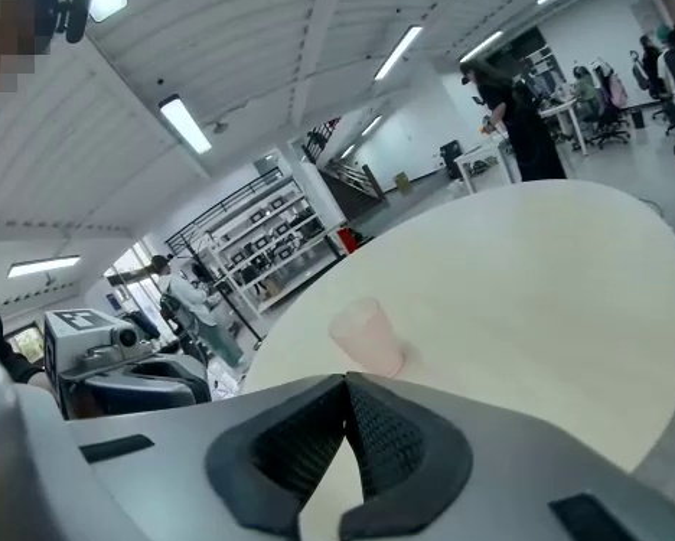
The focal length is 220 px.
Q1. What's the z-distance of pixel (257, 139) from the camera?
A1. About 3.706 meters

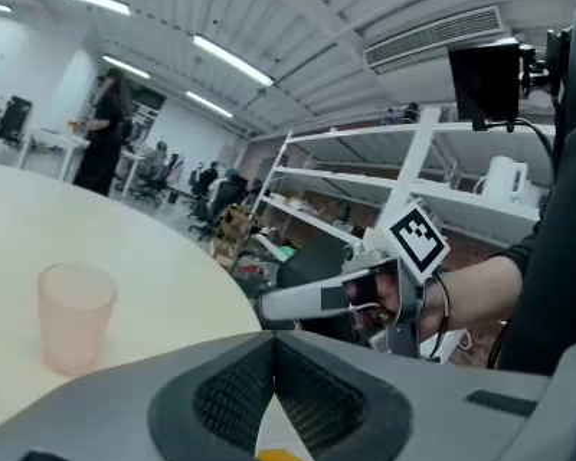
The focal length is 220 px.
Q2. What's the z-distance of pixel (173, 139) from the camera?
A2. About 4.768 meters

